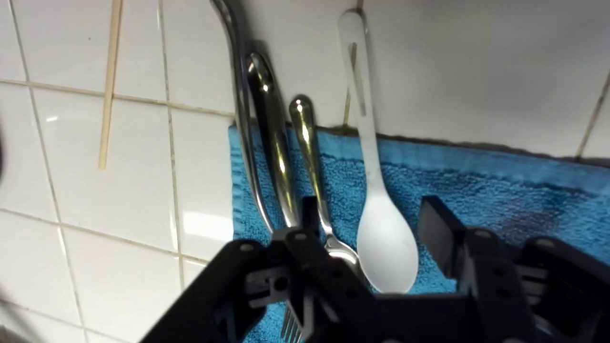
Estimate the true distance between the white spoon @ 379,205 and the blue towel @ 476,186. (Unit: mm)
49 millimetres
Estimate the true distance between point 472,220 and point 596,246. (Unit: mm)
57 millimetres
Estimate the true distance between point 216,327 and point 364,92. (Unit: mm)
131 millimetres
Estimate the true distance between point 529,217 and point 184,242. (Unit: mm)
214 millimetres
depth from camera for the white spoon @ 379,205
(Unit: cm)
18.4 centimetres
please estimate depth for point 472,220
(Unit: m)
0.181 metres
